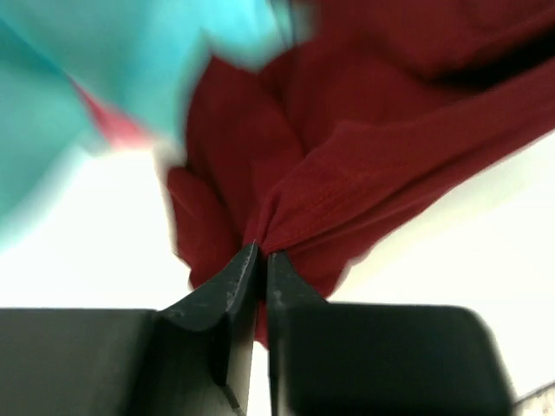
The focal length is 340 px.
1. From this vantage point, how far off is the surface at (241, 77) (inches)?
10.7 in
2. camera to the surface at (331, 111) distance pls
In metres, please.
0.248 m
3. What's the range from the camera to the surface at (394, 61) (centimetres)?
25.4 cm
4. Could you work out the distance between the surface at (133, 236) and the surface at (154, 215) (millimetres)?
29 mm
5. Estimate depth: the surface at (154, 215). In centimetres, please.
31.5 cm
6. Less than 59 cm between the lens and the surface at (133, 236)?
yes
